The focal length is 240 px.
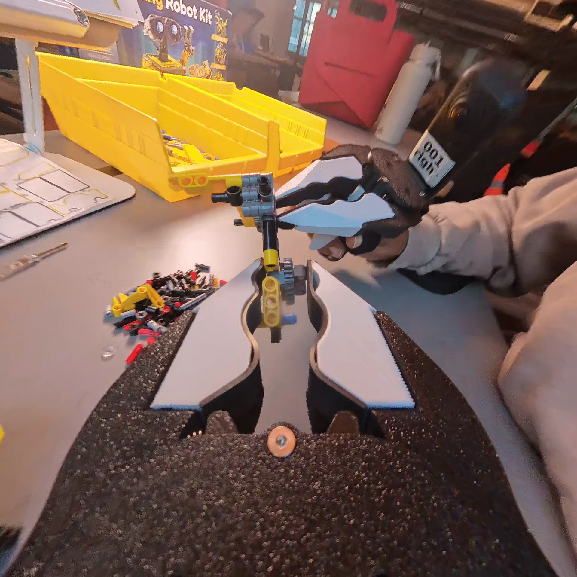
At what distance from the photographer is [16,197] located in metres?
0.25

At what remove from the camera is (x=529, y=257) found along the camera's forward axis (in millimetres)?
318

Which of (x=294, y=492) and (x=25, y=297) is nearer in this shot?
(x=294, y=492)

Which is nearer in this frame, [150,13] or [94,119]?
[94,119]

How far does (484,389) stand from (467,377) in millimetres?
17

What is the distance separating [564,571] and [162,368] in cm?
27.3

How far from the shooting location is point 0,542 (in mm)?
104

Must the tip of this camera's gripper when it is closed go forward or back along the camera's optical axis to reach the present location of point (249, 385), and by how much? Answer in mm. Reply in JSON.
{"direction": "back", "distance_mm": 82}

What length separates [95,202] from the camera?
0.953 feet

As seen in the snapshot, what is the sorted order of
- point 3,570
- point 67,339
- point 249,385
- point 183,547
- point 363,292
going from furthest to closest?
point 363,292 → point 67,339 → point 3,570 → point 249,385 → point 183,547

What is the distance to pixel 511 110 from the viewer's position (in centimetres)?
15.3

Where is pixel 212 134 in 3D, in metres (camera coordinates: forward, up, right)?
(0.468, 0.298, -0.147)

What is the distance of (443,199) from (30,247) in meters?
1.15

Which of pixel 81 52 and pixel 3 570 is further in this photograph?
pixel 81 52

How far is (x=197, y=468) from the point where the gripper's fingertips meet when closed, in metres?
0.12

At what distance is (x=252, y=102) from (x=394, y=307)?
2.078ft

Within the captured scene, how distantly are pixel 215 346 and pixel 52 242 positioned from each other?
0.892 feet

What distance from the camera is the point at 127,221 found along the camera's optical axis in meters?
0.29

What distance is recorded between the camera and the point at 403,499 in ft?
0.14

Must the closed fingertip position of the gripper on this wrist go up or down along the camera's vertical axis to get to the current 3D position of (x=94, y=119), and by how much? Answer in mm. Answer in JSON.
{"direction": "up", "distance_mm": 214}

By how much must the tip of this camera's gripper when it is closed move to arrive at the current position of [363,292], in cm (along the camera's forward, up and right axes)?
(15.4, -1.9, 9.5)

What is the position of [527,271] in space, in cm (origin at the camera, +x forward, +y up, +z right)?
(32.9, 2.3, 32.5)

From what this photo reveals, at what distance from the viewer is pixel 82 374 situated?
0.17 m

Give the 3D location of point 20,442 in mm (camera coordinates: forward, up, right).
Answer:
(135, -86, -149)

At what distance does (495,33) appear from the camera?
4.11m

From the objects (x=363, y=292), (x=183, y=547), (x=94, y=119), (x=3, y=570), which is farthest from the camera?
(x=94, y=119)

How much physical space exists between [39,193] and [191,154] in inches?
9.32
